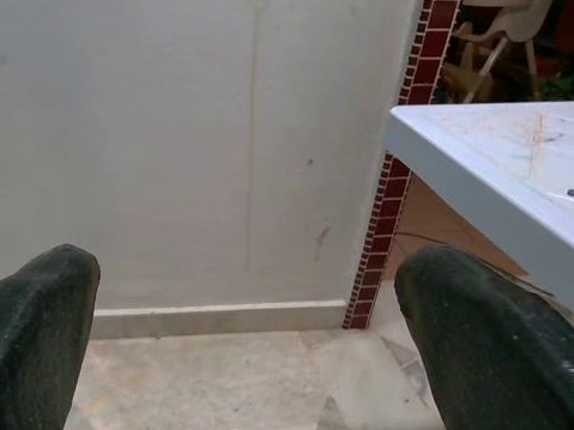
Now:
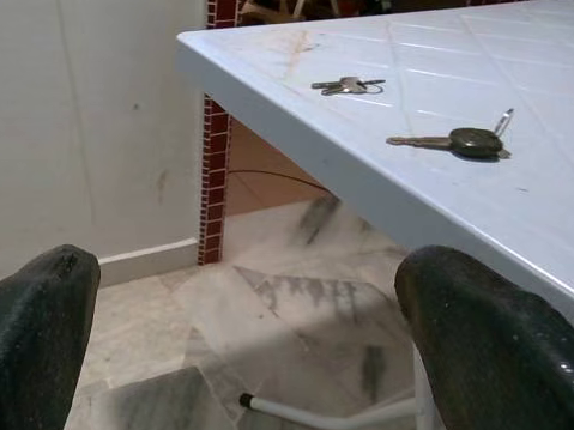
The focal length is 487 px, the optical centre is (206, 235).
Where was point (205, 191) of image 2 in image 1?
[365, 254]
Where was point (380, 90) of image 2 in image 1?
out of view
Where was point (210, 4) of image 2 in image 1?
[409, 67]
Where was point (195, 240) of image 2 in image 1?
[345, 302]
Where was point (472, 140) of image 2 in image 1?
out of view
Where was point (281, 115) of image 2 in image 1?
[528, 225]
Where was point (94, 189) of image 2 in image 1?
[252, 236]
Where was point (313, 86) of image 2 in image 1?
[570, 193]
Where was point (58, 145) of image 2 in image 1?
[227, 189]
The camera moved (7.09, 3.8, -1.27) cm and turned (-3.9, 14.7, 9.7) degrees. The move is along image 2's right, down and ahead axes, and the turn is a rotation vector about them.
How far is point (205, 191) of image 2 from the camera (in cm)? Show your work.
Same point in image 1: (365, 254)
Lens distortion: small
With the camera's turn undone = (365, 254) rotated by (3.9, -14.7, -9.7) degrees = (234, 205)
Parallax in x = 234 − 205 = 29 px
Pixels from centre = 234 − 206 = 28 px
Depth = (focal length × move right − pixels from centre × move ahead) / parallax = (487 × 7.09 − 28 × (-1.27)) / 29 = (3452.83 − (-35.56)) / 29 = 3488.39 / 29 = 120.3 cm
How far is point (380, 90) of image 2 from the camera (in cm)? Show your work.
Same point in image 1: out of view, so can't triangulate
Depth ≈ 45.3 cm
